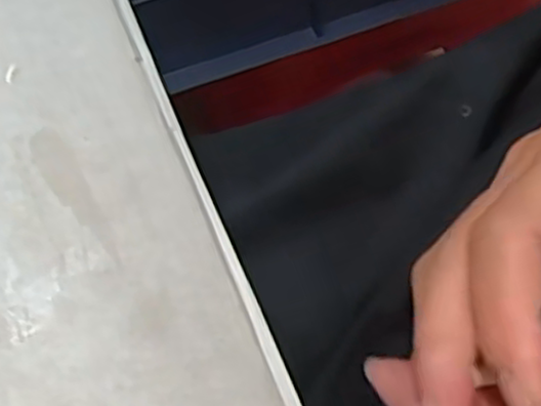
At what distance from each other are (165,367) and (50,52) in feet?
0.328

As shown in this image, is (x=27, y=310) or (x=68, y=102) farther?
(x=68, y=102)

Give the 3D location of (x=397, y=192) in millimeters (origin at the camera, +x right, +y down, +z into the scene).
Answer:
(52, -4, 310)

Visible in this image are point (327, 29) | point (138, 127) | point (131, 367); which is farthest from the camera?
point (327, 29)

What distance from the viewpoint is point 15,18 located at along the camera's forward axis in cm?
22.6

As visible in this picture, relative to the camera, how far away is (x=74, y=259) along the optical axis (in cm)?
19.3

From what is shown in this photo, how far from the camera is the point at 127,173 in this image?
203 mm

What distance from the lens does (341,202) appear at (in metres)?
0.312

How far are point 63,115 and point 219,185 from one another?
4.37 inches

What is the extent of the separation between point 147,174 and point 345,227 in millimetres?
126

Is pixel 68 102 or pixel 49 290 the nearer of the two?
pixel 49 290

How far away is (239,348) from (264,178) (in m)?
0.143

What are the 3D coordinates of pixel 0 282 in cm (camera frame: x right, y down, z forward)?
(-6.9, 2.0, 19.2)

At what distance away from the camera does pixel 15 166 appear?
0.205m

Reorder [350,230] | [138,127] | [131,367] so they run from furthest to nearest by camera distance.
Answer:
[350,230], [138,127], [131,367]

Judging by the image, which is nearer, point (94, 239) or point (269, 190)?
point (94, 239)

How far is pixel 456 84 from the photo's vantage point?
0.322 meters

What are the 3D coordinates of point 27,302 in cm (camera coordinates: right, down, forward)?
(-6.1, 2.5, 18.8)

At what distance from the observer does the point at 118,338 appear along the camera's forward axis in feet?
0.601

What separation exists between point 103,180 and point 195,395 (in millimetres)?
63

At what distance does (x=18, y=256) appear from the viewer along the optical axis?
0.194 metres

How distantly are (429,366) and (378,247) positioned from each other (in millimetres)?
147

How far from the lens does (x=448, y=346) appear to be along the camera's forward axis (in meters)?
0.162
